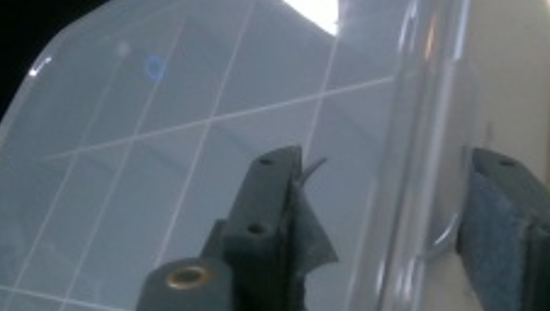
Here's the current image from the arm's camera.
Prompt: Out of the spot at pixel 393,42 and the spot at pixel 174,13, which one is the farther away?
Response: The more distant is the spot at pixel 174,13.

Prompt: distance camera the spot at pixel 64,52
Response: That's 313 mm.

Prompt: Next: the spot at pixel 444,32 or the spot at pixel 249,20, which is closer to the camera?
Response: That's the spot at pixel 444,32.

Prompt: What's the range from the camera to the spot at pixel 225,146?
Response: About 189 mm from the camera.

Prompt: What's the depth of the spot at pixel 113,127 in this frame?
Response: Close to 243 mm.

